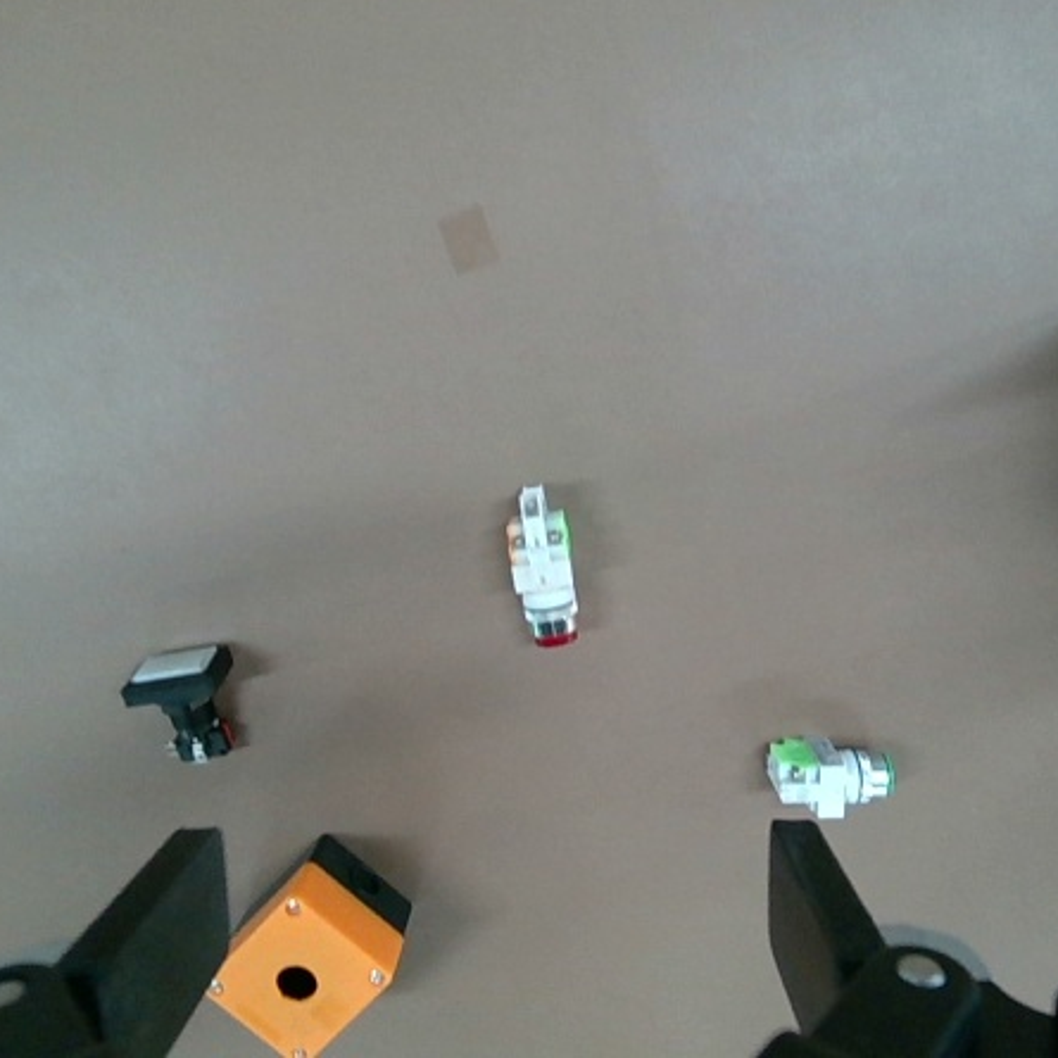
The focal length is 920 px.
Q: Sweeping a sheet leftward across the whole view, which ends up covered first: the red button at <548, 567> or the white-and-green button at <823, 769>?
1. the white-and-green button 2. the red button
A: 1
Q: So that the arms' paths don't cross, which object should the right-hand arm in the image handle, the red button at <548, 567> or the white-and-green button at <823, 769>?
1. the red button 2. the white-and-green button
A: 2
